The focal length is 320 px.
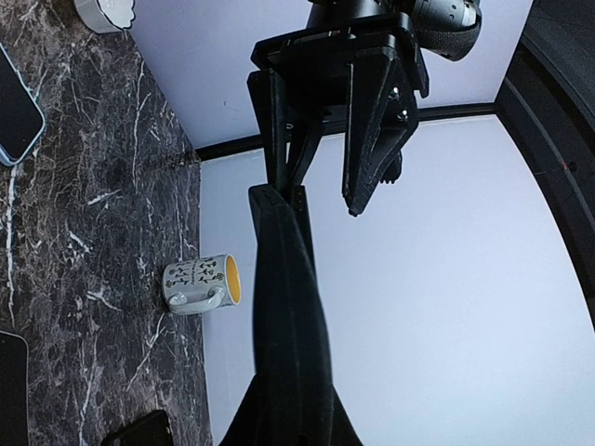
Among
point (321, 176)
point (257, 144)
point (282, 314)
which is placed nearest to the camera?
point (282, 314)

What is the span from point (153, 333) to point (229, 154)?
574 mm

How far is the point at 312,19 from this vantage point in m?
0.171

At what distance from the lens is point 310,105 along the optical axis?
0.648 feet

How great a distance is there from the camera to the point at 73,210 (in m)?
0.310

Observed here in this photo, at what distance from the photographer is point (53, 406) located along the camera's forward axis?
0.207 metres

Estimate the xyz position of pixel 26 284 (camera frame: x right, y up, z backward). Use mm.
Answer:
(-241, -56, -220)

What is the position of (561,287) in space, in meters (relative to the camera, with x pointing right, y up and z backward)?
(0.680, -0.159, -0.582)

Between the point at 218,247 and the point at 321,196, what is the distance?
280 millimetres

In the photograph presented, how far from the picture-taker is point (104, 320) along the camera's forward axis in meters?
0.329

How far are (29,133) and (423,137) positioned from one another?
0.893 m

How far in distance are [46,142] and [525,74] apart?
3082 millimetres

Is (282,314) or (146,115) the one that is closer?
(282,314)

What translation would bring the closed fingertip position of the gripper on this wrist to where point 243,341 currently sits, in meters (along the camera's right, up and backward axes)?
(-0.098, -0.200, -0.552)

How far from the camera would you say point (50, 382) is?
215 millimetres

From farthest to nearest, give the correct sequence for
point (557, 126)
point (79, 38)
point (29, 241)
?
point (557, 126) > point (79, 38) > point (29, 241)

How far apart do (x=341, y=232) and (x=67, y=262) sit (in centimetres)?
57.8

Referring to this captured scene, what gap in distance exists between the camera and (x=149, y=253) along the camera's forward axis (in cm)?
47.9

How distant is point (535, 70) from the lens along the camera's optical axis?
1874 millimetres

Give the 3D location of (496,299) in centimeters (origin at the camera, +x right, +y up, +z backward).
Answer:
(47.5, -17.3, -60.6)

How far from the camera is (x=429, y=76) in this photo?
735mm

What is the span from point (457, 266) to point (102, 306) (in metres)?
0.696

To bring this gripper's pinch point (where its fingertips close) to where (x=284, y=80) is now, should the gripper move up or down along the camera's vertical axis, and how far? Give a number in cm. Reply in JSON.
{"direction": "up", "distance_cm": 13.7}

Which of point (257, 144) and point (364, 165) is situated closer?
point (364, 165)

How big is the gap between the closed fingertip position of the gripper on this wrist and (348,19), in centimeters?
18.6

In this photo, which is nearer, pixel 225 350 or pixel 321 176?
pixel 225 350

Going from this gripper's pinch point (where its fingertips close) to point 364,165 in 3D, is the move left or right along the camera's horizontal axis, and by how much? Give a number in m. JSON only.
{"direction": "right", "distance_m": 0.036}
